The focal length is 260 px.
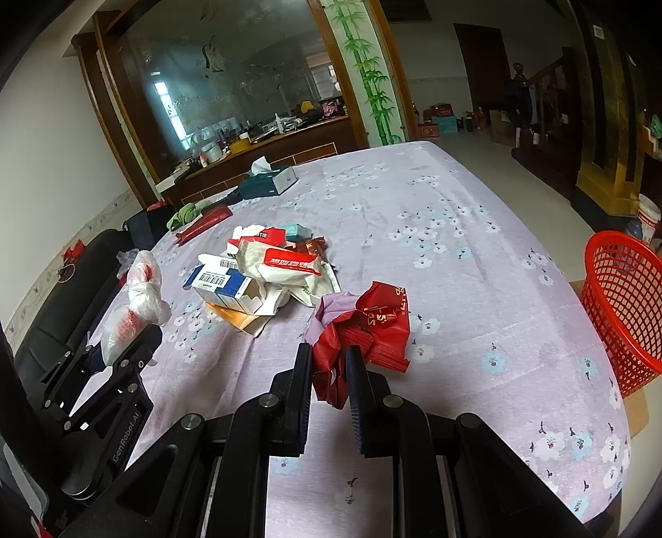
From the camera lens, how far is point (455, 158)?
7.964ft

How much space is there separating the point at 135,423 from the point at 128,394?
0.02 m

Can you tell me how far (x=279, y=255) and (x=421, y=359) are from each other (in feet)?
0.58

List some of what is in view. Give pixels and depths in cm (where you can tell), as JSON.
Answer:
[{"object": "counter", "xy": [434, 215], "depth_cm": 34.7}, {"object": "tissue box", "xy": [269, 183], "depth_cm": 59.4}, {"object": "crumpled red wrapper", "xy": [365, 331], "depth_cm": 13.0}, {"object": "red basket", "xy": [625, 306]}]

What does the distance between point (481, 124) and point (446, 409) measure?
187.81 inches

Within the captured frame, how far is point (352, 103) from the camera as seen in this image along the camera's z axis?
3.063 ft

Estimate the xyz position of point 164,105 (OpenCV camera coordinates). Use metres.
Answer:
(-1.029, -1.140, 1.056)

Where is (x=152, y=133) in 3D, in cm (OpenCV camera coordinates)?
(-113.1, -99.4, 114.4)

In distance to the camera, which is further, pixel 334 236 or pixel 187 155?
pixel 187 155

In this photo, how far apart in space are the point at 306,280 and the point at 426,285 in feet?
0.41

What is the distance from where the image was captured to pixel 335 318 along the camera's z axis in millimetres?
128

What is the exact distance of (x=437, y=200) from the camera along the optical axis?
14.77 inches

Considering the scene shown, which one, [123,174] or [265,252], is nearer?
[265,252]

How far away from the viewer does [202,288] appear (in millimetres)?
257

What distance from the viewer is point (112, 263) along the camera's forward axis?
1.10 metres

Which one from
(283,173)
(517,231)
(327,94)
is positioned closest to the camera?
(517,231)

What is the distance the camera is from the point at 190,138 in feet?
3.98

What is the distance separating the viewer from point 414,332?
0.22 m
